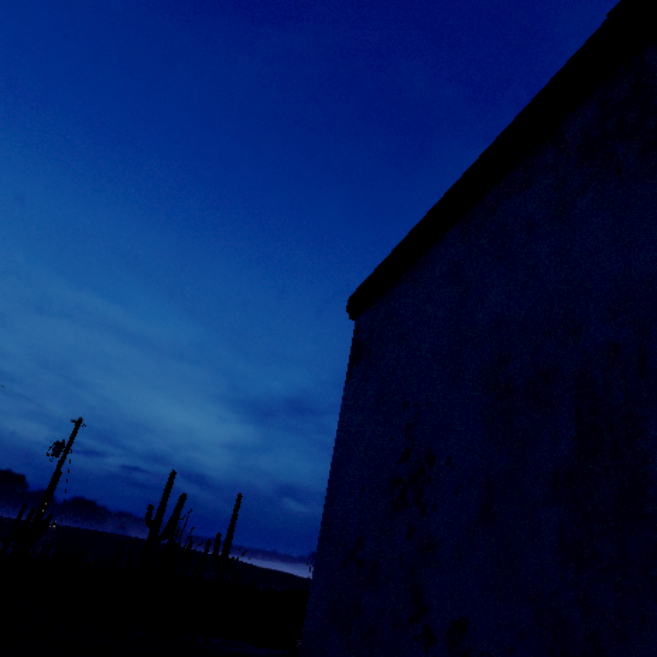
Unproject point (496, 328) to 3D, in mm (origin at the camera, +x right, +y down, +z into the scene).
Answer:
(894, 2, 2309)

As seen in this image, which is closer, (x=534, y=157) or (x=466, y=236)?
(x=534, y=157)

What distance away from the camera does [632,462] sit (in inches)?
54.0

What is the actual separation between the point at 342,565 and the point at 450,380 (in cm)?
150

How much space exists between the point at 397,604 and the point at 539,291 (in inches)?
68.9

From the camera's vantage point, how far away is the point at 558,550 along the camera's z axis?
1504 mm

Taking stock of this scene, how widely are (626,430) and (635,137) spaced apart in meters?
1.28

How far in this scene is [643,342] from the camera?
1493mm

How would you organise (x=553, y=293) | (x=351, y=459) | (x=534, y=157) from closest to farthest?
(x=553, y=293), (x=534, y=157), (x=351, y=459)

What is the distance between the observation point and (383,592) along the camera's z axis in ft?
7.92

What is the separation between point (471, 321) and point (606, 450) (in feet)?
3.90

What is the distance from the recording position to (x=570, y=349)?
1.79 meters

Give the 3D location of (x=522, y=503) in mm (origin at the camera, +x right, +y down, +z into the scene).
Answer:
(794, 712, 1735)

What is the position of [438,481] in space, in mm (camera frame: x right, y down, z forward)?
(595, 811, 2308)

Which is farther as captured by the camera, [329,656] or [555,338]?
[329,656]

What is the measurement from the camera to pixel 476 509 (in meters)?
1.97

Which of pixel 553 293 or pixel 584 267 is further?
pixel 553 293

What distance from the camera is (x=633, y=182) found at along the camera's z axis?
180cm

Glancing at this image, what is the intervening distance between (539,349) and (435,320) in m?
1.04

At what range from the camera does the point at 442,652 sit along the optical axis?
1845 millimetres

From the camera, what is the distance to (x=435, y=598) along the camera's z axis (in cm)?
201

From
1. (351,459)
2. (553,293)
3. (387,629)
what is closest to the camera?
(553,293)

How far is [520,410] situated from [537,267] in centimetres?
73
